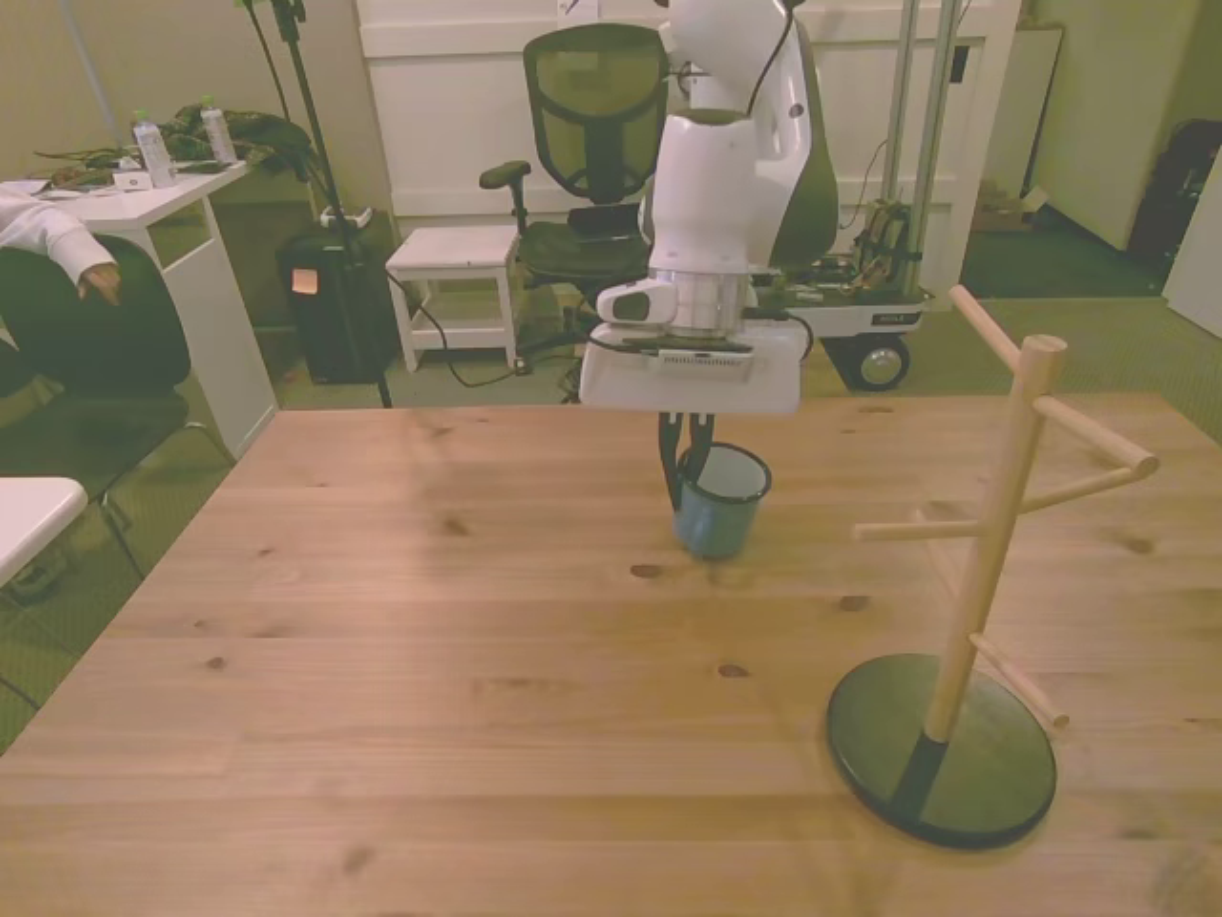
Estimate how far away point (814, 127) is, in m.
0.703
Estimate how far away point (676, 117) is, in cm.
60.7
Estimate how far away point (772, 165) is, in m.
0.685
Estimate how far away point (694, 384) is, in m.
0.672
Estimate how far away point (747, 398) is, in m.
0.676
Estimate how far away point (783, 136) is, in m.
0.727
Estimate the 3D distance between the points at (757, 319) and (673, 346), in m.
0.080
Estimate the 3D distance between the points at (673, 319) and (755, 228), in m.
0.131
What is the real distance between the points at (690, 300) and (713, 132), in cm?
13.0
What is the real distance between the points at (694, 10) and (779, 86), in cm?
11.3
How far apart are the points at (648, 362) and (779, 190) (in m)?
0.195
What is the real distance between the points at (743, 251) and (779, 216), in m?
0.073
